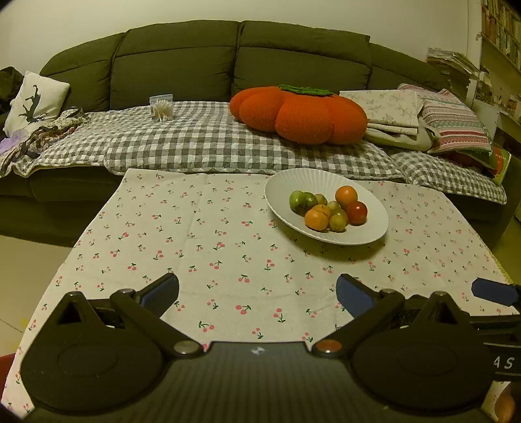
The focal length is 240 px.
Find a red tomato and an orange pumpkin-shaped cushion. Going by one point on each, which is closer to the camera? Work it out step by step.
Red tomato: pixel (357, 210), depth ≈ 36.2 cm
Orange pumpkin-shaped cushion: pixel (313, 116), depth ≈ 47.7 cm
Compare the depths: 36.2 < 47.7
Answer: red tomato
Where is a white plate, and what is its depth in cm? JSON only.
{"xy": [315, 181], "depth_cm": 45.1}
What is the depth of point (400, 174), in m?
0.506
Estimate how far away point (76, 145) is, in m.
0.502
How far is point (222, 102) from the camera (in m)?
0.853
